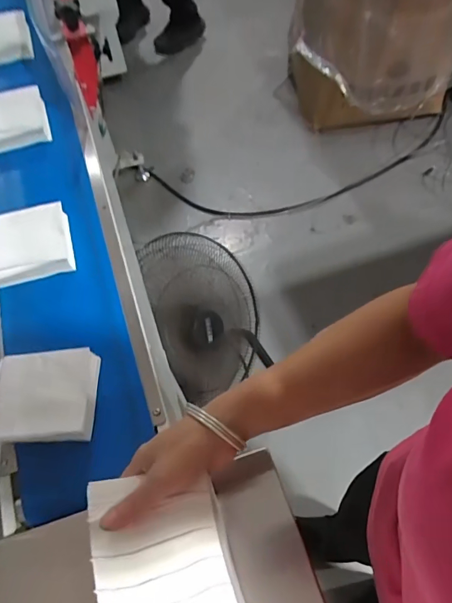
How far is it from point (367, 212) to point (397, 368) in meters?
1.563

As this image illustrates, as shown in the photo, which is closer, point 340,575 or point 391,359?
point 391,359

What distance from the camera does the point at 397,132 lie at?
79.38 inches

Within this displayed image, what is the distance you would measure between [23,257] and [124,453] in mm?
299

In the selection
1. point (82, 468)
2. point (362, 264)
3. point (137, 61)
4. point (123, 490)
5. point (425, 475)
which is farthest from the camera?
point (137, 61)

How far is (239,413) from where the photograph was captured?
0.355m

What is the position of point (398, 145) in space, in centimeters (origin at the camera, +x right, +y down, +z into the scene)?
(75.1, -64.3, 195.8)

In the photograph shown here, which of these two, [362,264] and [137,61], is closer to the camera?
[362,264]

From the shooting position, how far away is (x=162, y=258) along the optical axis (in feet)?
3.857

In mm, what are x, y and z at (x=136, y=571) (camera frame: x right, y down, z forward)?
(-71, 214, 315)

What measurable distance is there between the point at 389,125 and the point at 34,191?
1.755 meters

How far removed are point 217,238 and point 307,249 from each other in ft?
1.140

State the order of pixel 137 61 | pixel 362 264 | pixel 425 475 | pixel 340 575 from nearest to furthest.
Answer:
1. pixel 425 475
2. pixel 340 575
3. pixel 362 264
4. pixel 137 61

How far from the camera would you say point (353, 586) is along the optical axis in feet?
3.382

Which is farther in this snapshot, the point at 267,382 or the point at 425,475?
the point at 267,382

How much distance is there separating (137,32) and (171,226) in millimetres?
1138

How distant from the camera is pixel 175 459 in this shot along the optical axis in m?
0.336

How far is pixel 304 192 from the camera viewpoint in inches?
79.39

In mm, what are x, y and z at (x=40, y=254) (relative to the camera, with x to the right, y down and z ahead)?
(-240, -53, 611)

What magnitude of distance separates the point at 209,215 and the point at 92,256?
1.311 metres

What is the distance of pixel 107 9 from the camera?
2.068m

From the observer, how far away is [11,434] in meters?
0.469

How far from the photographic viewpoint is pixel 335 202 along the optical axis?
1801mm
